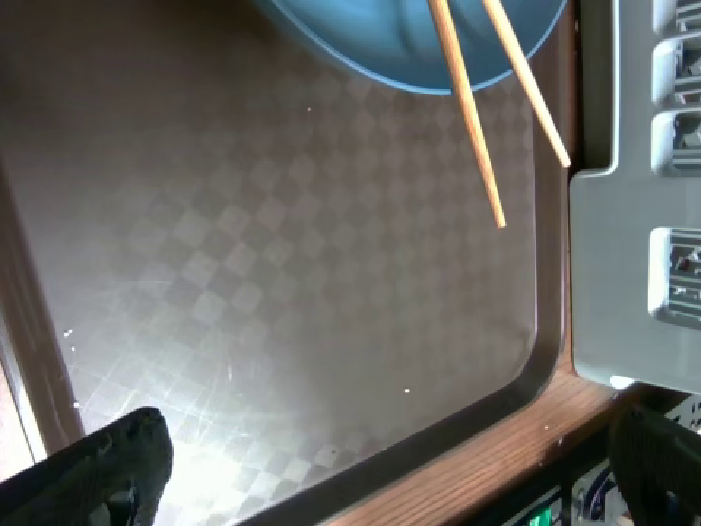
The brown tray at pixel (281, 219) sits 22.0 centimeters from the camera.
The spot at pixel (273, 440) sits 23.6 centimeters from the camera.
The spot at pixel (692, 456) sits 6.8 centimeters from the camera.
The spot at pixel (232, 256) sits 21.2 centimeters from the camera.
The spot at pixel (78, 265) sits 18.3 centimeters from the camera.
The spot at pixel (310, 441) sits 24.7 centimeters from the camera.
